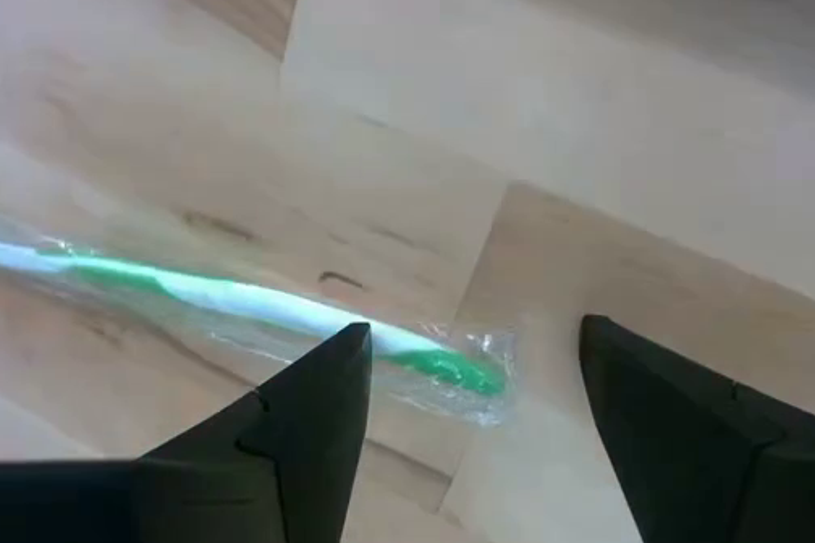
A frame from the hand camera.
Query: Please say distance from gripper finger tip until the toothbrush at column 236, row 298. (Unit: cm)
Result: 6.0cm
